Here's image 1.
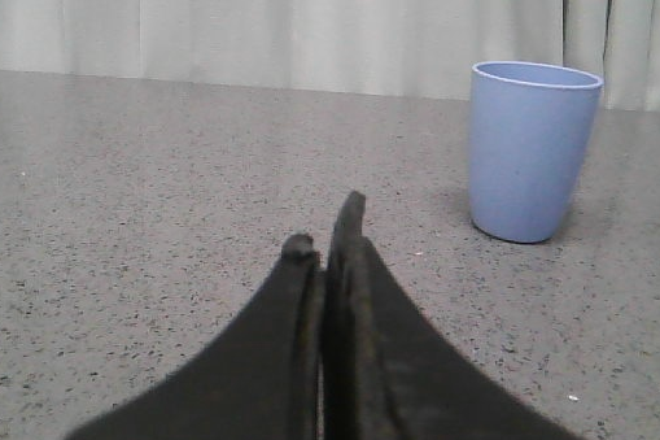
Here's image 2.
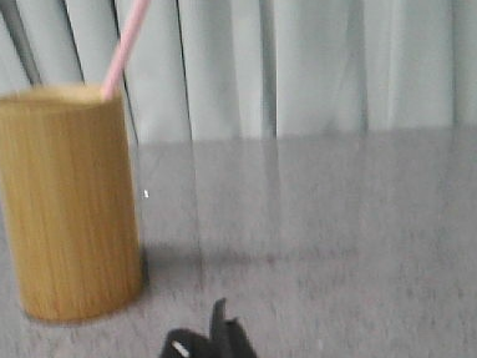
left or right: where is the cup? Left.
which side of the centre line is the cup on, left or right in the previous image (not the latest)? Right.
